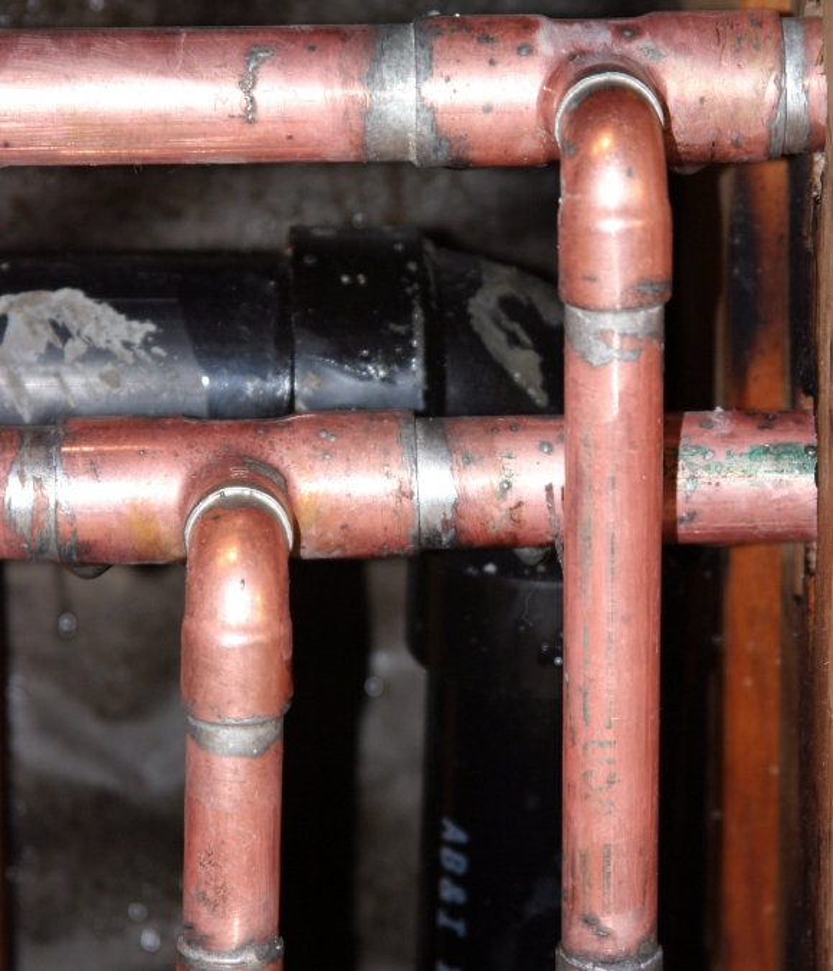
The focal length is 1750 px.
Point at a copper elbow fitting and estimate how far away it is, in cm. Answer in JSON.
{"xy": [613, 194], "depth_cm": 26.9}
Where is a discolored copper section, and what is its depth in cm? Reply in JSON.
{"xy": [176, 456], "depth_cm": 30.3}
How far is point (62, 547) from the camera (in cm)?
30.6
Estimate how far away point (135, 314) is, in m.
0.350
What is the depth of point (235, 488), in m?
0.291
